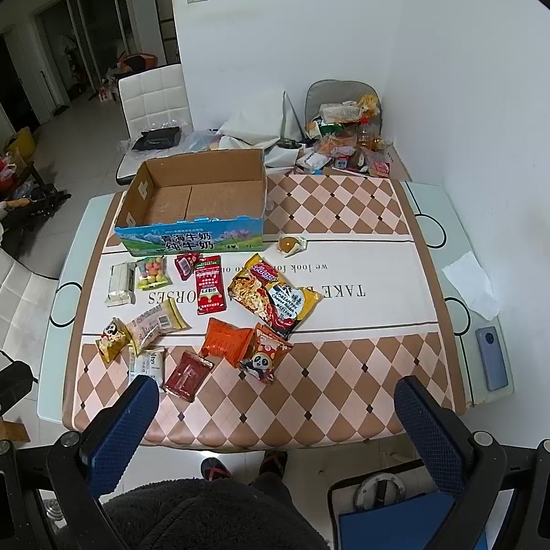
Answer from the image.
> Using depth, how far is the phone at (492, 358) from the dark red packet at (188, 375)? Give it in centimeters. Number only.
72.1
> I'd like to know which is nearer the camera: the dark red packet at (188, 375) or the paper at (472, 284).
dark red packet
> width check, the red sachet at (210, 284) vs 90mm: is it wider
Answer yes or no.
No.
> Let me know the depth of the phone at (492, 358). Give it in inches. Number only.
21.9
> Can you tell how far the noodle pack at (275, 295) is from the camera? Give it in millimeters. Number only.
590
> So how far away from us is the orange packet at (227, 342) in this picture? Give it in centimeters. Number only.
53.9
